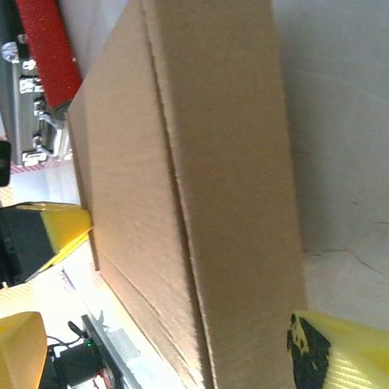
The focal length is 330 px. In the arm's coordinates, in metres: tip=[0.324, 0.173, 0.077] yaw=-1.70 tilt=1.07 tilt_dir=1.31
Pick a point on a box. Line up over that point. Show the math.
Box: pixel (181, 152)
Going straight down, the gripper lands at: (226, 304)
Error right in the picture ≈ -0.010 m
Error up in the picture ≈ 0.046 m
Picture right, in the arm's axes = (cos(yaw), sin(yaw)) = (cos(-1.70), sin(-1.70)) = (-0.129, -0.992)
Picture up, in the arm's axes = (-sin(yaw), cos(yaw)) = (0.992, -0.129)
Move = error right * picture right + error up * picture up = -0.010 * (-0.129, -0.992) + 0.046 * (0.992, -0.129) = (0.047, 0.004) m
Target = tip + move = (0.324, 0.173) + (0.047, 0.004) = (0.371, 0.177) m
Length of the move = sqrt(0.047^2 + 0.004^2) = 0.047 m
Already lined up (within 0.02 m)? 0.047 >= 0.02, so no
